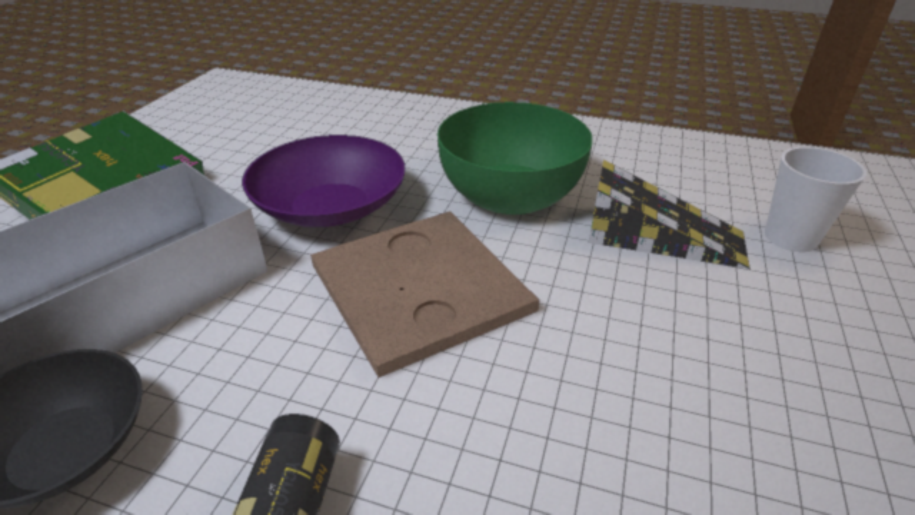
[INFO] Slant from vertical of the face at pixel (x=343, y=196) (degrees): 90
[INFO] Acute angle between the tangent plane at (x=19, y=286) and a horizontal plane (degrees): 90
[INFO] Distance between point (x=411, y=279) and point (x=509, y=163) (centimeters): 27.3
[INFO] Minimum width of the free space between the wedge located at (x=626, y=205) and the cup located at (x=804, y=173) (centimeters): 2.2
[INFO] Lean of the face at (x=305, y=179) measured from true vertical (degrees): 58
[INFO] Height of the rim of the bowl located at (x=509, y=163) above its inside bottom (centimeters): 7.3
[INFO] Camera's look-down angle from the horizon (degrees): 38
